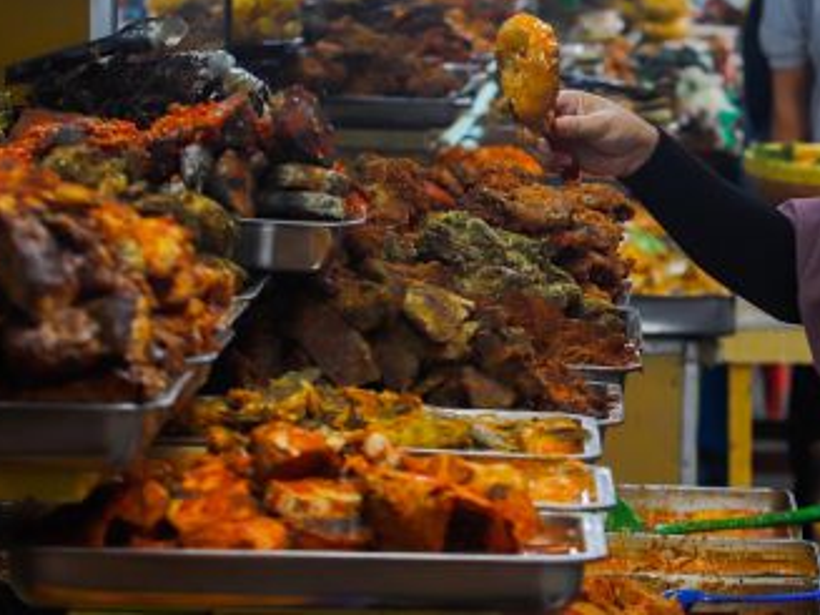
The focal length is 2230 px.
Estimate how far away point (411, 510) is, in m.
2.496
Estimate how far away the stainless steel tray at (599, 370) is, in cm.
380.9
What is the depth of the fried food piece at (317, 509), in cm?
253.9
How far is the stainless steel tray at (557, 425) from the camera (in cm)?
315.4
